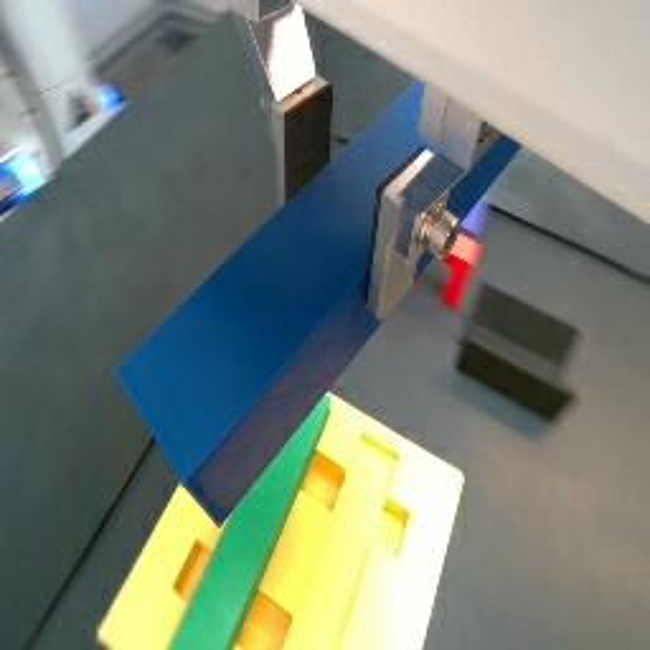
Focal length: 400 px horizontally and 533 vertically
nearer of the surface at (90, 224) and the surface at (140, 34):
surface at (90, 224)
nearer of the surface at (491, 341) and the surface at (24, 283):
surface at (24, 283)
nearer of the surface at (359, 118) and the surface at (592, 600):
surface at (592, 600)
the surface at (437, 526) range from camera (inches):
13.6
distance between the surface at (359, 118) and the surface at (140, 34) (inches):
20.2
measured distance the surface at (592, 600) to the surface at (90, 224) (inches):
22.0
